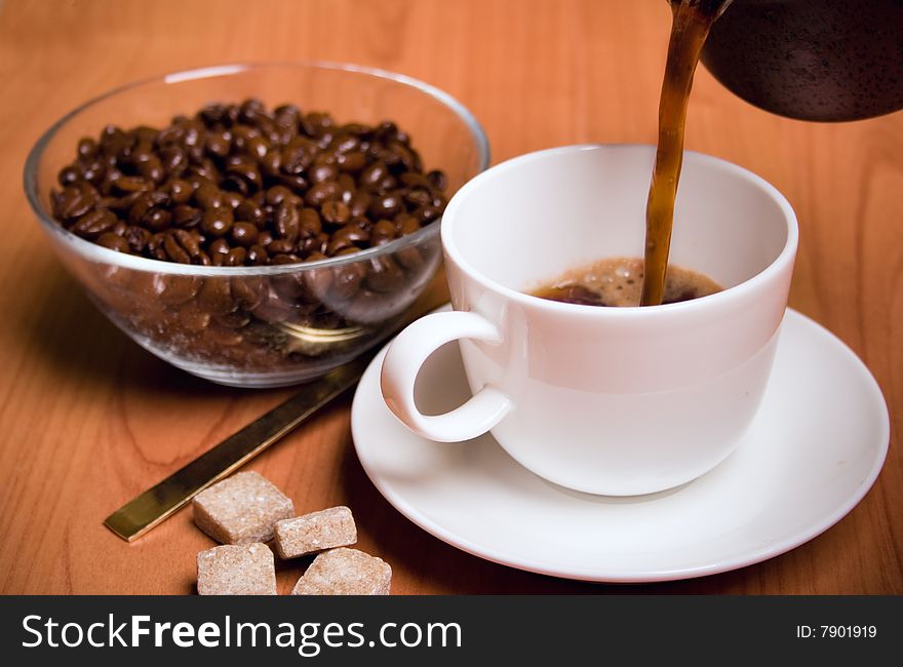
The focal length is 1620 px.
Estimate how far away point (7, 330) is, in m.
0.543
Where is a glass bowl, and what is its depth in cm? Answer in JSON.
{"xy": [263, 297], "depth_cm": 47.7}
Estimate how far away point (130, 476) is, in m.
0.476
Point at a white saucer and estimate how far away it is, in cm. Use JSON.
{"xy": [655, 528], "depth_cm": 42.5}
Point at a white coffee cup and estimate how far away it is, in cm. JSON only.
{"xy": [602, 355], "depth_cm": 40.5}
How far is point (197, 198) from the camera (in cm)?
51.0
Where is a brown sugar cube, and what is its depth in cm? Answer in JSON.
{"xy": [241, 509], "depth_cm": 44.7}
